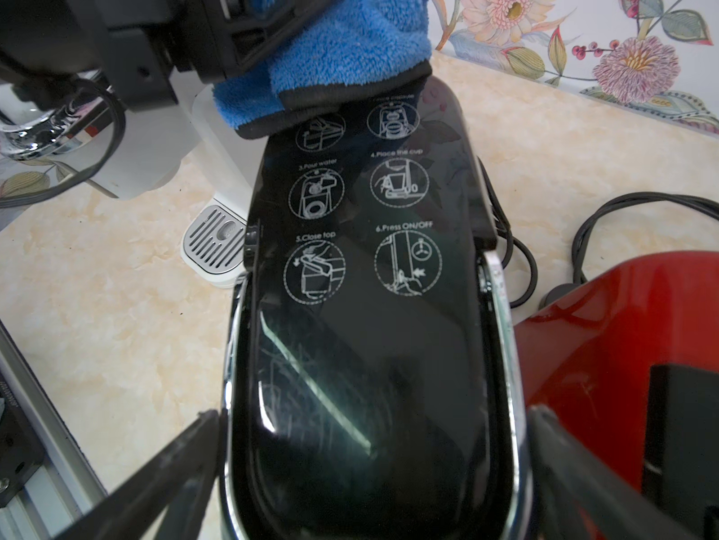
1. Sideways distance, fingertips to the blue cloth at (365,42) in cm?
left by 0.4 cm
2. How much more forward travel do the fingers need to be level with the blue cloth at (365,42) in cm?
roughly 8.7 cm
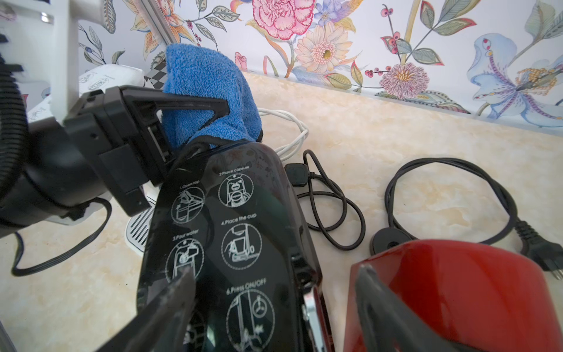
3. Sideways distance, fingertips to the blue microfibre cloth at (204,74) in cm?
left by 6.3 cm
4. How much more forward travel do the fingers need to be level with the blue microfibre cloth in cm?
roughly 12.4 cm
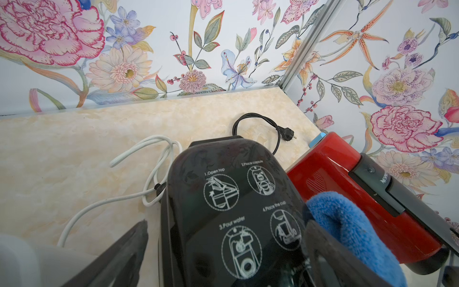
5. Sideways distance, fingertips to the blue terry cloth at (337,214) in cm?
right by 7.5 cm
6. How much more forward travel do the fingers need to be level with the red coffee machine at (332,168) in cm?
roughly 13.8 cm
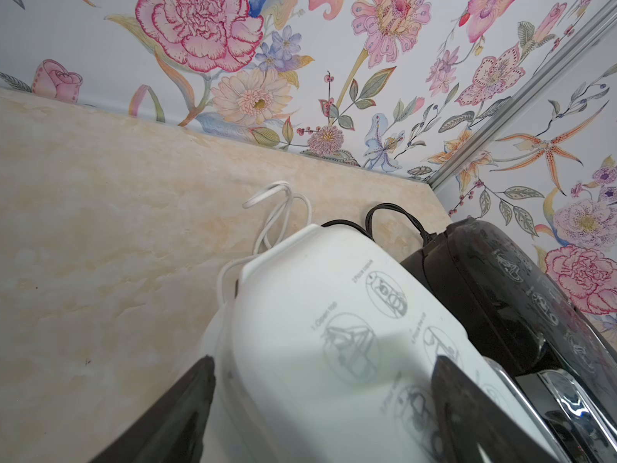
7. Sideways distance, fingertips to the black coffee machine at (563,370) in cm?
right by 14.6 cm
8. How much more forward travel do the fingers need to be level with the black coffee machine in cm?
roughly 4.2 cm
